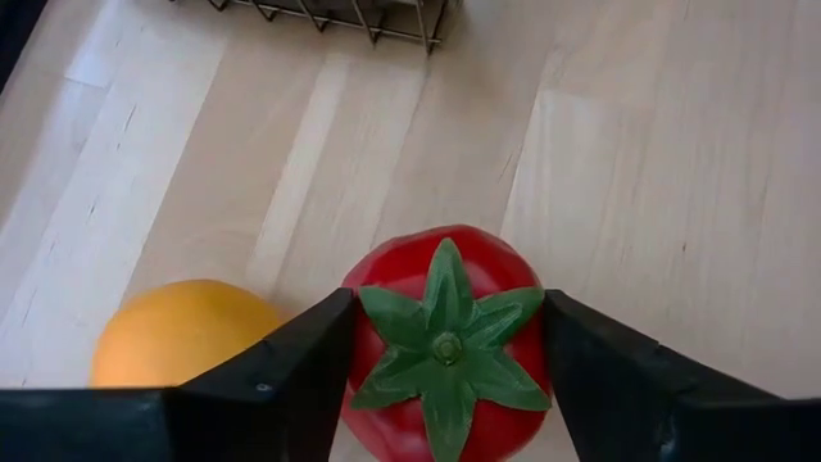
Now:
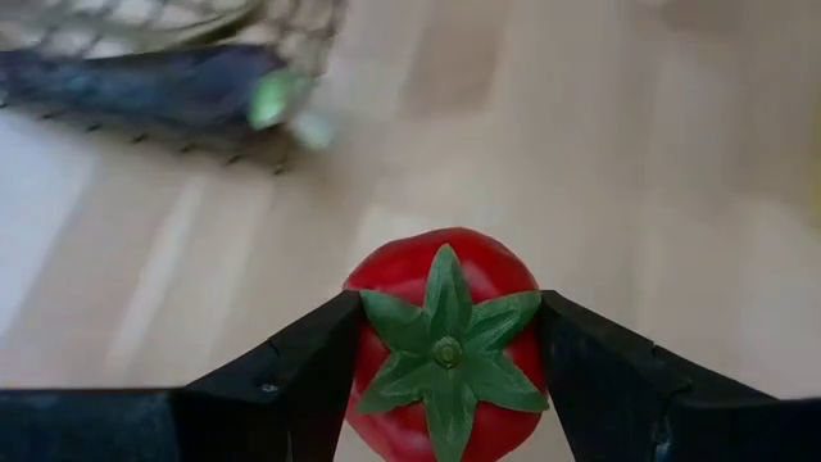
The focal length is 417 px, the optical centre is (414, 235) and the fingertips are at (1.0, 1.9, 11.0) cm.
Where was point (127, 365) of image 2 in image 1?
[273, 276]
